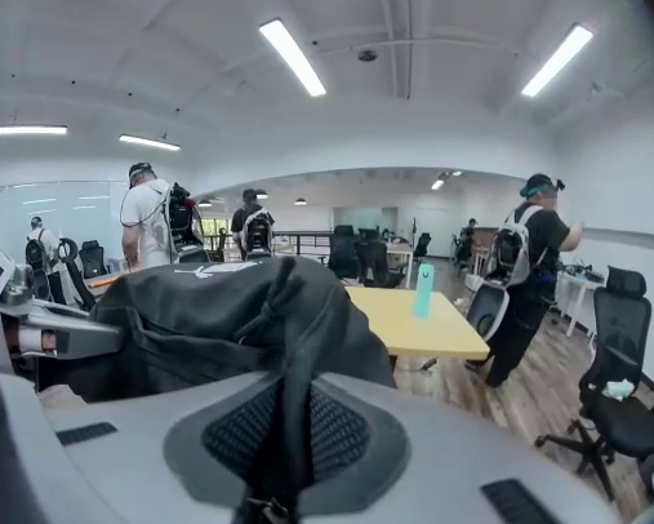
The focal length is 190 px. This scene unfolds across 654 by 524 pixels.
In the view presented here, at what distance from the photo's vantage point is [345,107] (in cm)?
311.1

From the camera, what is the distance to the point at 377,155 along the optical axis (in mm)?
3172

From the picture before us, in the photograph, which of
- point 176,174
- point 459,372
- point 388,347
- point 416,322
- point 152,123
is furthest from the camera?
point 176,174

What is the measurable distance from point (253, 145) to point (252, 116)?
2.230ft

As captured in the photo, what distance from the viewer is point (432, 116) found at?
2.787 m

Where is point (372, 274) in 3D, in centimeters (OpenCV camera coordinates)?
(60.9, 16.2, 262.1)

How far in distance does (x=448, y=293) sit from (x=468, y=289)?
72.5cm

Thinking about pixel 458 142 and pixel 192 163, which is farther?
pixel 192 163

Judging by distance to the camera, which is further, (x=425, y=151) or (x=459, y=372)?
(x=425, y=151)

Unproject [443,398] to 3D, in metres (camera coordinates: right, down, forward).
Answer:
(0.903, 0.989, 1.187)

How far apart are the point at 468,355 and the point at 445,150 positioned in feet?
11.474

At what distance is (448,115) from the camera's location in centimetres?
271.0

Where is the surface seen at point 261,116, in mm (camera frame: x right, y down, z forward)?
(-1297, -3136, 3494)

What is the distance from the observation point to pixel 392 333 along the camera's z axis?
720 millimetres

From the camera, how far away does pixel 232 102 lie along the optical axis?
299.8cm

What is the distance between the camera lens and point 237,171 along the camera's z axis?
12.845ft

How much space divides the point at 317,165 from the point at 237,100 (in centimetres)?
210.4

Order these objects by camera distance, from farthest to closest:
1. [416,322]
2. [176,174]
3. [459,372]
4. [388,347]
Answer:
[176,174] > [459,372] > [416,322] > [388,347]

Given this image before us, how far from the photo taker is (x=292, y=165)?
3.587 m

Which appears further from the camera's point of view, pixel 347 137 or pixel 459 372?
pixel 347 137

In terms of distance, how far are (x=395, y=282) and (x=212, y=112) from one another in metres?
4.787

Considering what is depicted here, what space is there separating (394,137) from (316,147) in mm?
1389

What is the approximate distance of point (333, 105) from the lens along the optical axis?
3.144m
